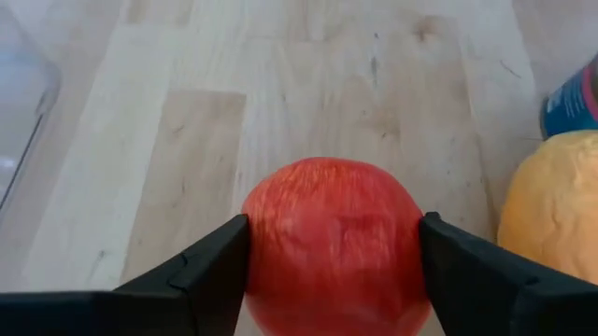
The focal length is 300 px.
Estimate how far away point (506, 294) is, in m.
0.061
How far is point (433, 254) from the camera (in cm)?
8.8
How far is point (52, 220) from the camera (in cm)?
14.2
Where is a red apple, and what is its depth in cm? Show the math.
Position in the image: (334, 285)
Edges: (252, 250), (419, 244)
Span in pixels = sqrt((419 - 252)^2 + (250 - 244)^2) = 167 px
Real span: about 5.2 cm
Depth = focal length * real span / span in pixels = 300 * 5.2 / 167 = 9.3 cm
